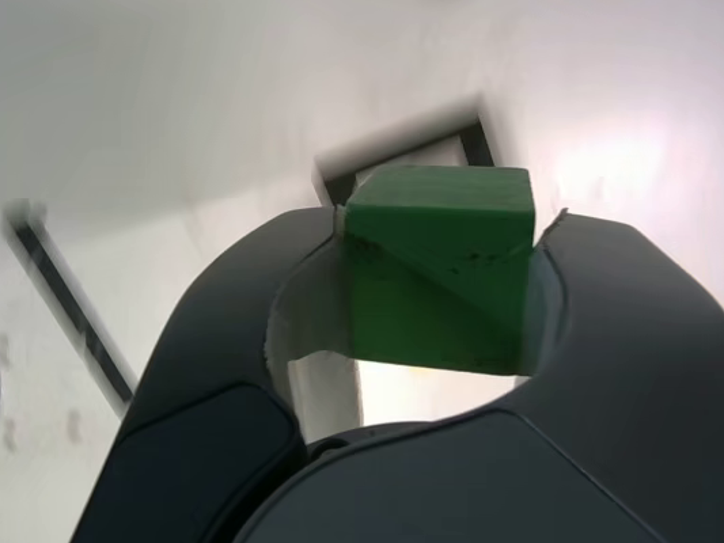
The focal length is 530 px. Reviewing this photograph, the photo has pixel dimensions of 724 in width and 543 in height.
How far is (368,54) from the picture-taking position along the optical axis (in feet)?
0.906

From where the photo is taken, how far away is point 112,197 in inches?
12.20

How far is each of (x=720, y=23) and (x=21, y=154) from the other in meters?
0.385

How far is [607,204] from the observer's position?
0.978ft

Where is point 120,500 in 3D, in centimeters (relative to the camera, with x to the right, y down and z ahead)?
(-2.8, 2.7, 6.2)

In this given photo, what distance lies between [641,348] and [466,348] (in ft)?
0.139

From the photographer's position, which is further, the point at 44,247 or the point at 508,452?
the point at 44,247

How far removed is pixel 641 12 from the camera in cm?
26.4

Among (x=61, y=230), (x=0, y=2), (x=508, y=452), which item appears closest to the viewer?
(x=508, y=452)

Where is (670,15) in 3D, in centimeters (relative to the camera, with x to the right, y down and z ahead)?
(15.4, -12.8, 26.4)

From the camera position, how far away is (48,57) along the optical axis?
0.283 metres

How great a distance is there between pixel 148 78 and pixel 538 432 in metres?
0.290

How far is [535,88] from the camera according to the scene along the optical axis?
0.279 m

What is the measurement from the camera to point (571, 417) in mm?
62

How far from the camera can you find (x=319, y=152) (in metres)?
0.295

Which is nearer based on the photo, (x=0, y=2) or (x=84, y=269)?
(x=0, y=2)

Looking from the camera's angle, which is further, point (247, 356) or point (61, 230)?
point (61, 230)

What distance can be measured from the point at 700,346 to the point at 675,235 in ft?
0.890

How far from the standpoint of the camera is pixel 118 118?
0.293 m

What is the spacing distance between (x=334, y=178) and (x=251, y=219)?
55mm

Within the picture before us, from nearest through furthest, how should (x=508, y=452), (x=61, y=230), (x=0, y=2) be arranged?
(x=508, y=452) < (x=0, y=2) < (x=61, y=230)

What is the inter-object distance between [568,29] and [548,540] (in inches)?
10.90

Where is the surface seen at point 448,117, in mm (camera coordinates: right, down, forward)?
(47, -83, 285)
